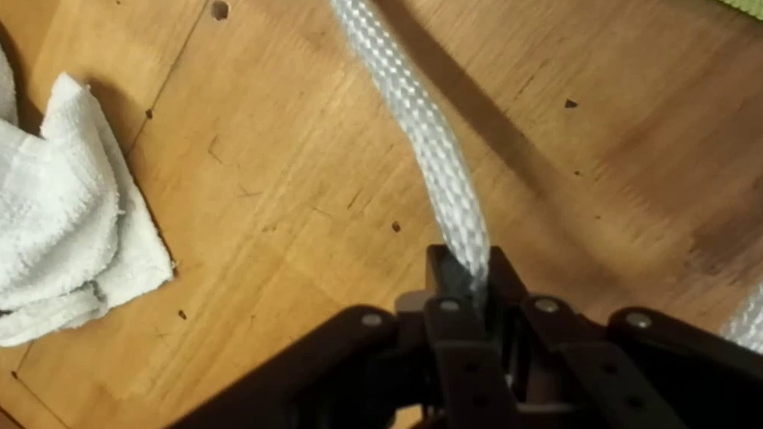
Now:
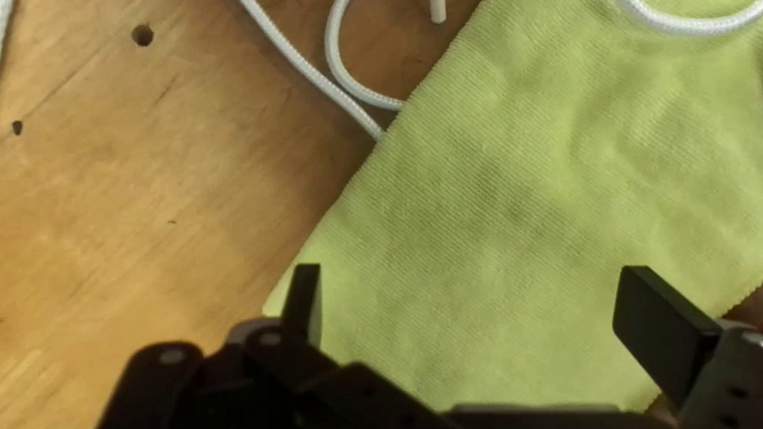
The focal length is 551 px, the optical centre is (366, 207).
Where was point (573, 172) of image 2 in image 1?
out of view
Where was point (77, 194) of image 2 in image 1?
out of view
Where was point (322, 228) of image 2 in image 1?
out of view
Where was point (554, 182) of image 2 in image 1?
out of view
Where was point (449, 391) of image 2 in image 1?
out of view
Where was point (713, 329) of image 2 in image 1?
on the gripper
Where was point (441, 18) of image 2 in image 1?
out of view
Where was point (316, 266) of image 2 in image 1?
on the gripper
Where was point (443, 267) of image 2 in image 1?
out of view
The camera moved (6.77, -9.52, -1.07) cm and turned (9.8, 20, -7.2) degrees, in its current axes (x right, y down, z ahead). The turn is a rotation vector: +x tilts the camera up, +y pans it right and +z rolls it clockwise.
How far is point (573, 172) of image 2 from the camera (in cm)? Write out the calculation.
In image 1: out of view, so can't triangulate
Depth by eye ≈ 23.6 cm
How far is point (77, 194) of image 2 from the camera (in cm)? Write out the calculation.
In image 1: out of view, so can't triangulate
Depth by eye ≈ 24.8 cm
